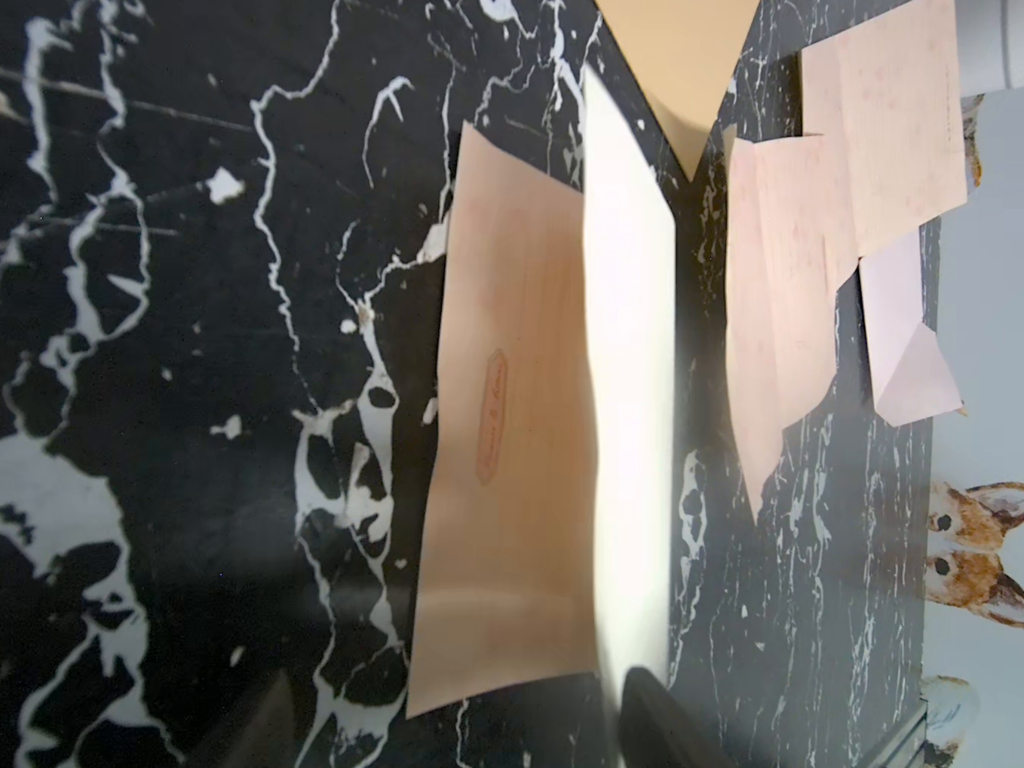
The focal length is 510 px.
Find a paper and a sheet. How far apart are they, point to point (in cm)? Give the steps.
Paper: at (878, 75), depth ≈ 33.6 cm
Sheet: at (677, 13), depth ≈ 19.6 cm
Gap in the image plane ≈ 20.4 cm
Depth gap = 33.6 − 19.6 = 14.0 cm
Distance = √(gap in the image plane² + depth gap²) = √(20.4² + 14.0²) = 24.7 cm
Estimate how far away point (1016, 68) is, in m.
0.367
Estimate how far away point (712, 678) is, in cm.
23.0
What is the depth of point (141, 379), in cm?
8.7
